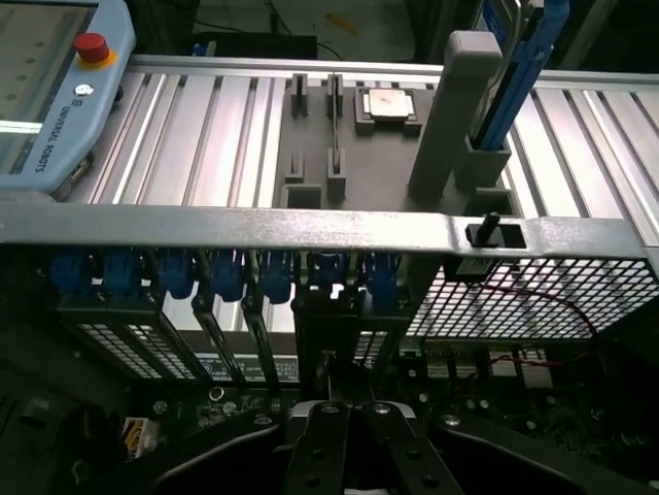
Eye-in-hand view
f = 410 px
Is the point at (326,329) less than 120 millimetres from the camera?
no
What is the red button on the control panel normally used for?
Emergency stopping the robot
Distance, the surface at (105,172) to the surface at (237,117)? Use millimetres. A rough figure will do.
139
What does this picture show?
A robot gripper is over an open computer case with blue clips along its slots, with a ribbed metal table, a grey fixture and a blue-edged control panel behind it.
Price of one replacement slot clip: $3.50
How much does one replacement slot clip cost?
One replacement slot clip costs $3.50.
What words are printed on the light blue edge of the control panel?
Universal Robots
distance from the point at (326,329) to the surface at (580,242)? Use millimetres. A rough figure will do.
101
